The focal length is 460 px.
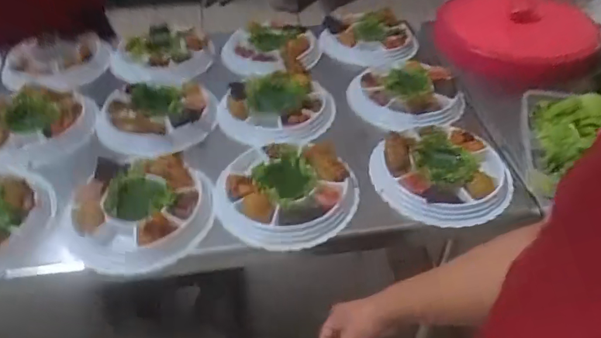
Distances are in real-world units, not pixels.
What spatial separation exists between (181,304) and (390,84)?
25.85 inches

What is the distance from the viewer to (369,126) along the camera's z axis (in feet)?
2.949

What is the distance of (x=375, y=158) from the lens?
0.806 m

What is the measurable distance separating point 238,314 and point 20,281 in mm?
501

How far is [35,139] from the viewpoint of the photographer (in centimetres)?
81.6

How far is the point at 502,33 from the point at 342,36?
53.2 cm

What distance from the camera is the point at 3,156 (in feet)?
2.653

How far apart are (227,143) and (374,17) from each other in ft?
1.923

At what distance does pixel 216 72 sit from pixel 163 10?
1.798 meters

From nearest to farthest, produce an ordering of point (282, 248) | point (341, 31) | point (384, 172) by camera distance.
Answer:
point (282, 248) → point (384, 172) → point (341, 31)

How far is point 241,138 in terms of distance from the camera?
0.882m

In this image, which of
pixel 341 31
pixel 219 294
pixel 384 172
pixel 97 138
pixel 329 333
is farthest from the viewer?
pixel 341 31

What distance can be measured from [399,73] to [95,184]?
63.4cm

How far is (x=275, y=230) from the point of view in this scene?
0.684 m

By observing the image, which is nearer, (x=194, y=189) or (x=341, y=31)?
(x=194, y=189)

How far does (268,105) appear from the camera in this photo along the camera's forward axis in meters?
0.915

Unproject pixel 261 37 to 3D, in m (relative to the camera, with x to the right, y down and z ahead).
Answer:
(-0.093, -0.308, 1.081)

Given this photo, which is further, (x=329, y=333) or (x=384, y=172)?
(x=384, y=172)

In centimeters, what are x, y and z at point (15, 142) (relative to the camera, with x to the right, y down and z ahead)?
(-50.5, -4.6, 81.5)

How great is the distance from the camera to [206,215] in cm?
71.5

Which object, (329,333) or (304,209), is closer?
(329,333)

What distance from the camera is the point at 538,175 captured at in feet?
2.490

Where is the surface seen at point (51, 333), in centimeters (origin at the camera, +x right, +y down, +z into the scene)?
(-50.1, 33.0, 92.7)
